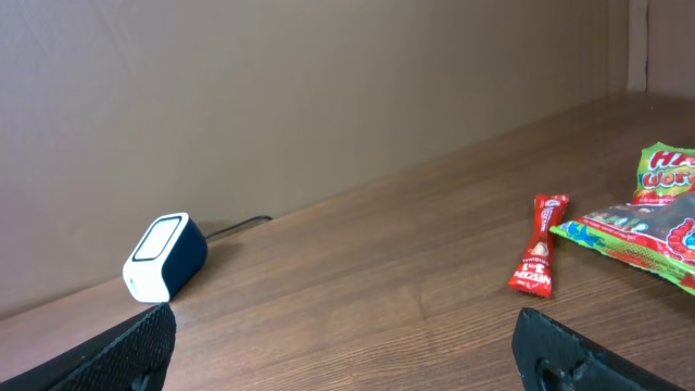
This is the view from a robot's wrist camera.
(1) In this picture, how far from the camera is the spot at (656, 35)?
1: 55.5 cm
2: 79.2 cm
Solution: 1: 55.5 cm
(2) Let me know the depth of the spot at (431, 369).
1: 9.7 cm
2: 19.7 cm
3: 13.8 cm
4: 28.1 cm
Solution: 4: 28.1 cm
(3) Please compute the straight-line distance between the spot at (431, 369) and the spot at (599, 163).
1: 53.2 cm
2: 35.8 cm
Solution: 2: 35.8 cm
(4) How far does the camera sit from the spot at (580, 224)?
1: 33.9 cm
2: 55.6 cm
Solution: 1: 33.9 cm
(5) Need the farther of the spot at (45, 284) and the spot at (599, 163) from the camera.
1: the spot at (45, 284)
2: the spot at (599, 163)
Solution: 1: the spot at (45, 284)
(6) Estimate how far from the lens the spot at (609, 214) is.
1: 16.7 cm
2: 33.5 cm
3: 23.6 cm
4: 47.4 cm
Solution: 2: 33.5 cm
